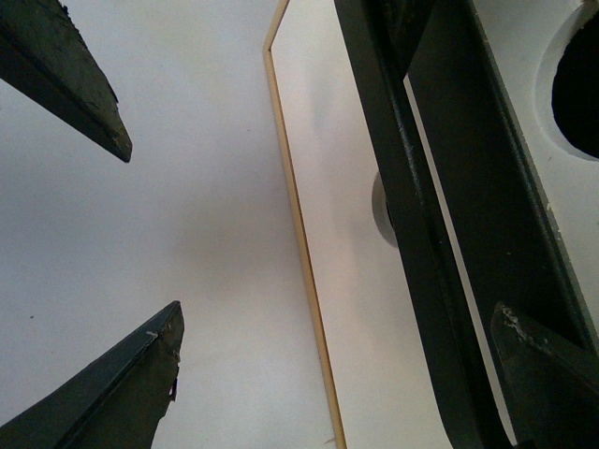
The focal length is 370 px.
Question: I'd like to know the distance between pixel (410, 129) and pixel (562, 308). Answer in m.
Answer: 0.06

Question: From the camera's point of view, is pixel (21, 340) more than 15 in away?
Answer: no

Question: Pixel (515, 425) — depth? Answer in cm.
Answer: 9

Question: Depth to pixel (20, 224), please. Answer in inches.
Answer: 8

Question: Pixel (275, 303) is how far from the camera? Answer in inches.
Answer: 10

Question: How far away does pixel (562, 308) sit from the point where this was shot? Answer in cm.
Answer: 9

